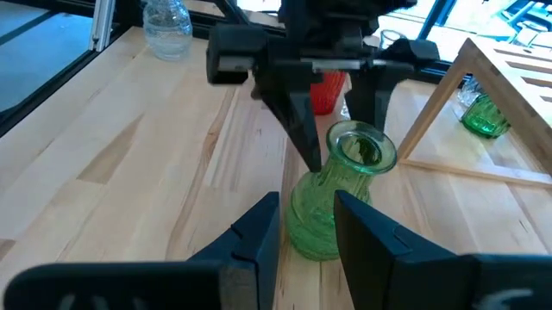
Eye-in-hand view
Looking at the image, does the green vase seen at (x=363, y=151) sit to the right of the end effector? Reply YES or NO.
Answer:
YES.
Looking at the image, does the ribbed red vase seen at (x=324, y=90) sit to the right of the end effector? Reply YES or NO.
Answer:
YES.
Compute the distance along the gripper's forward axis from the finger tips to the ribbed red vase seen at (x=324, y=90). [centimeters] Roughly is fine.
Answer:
31 cm.
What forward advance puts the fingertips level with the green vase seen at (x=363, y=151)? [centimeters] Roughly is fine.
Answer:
9 cm.
